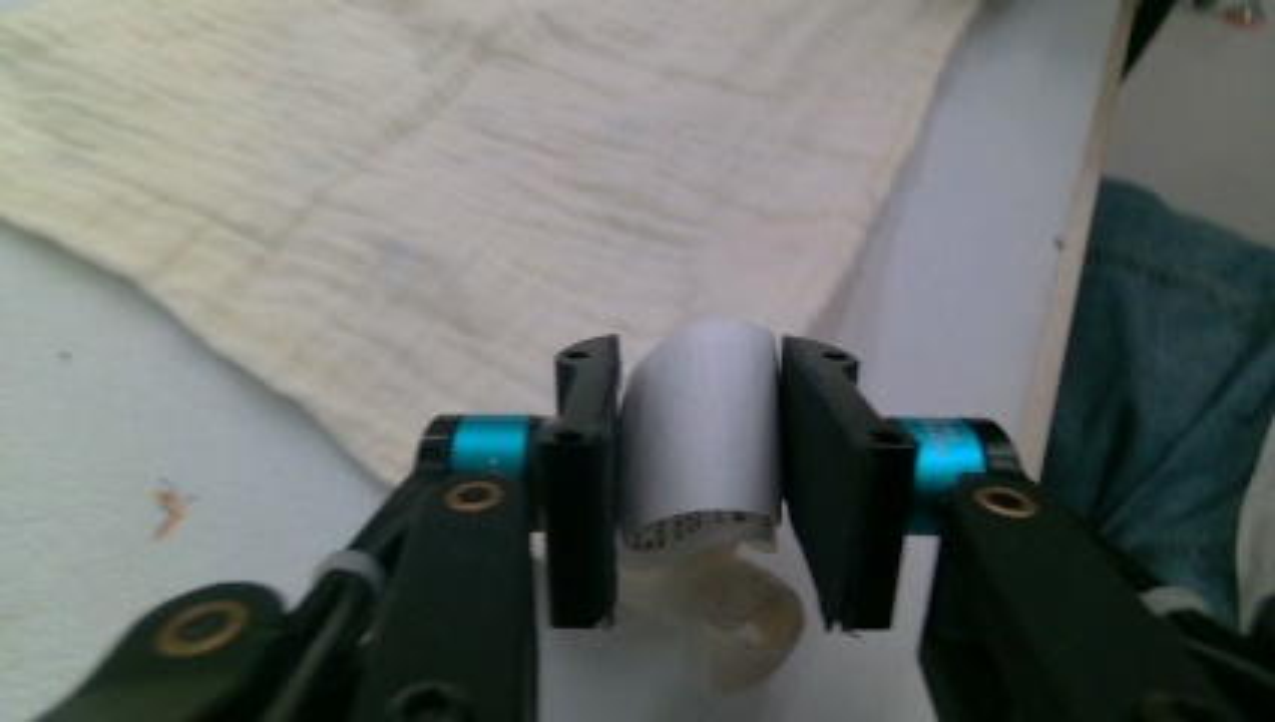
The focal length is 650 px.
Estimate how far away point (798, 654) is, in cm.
10.0
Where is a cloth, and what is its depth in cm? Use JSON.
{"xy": [413, 188], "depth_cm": 18.6}
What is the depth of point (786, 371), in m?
0.099
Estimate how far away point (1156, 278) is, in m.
0.280
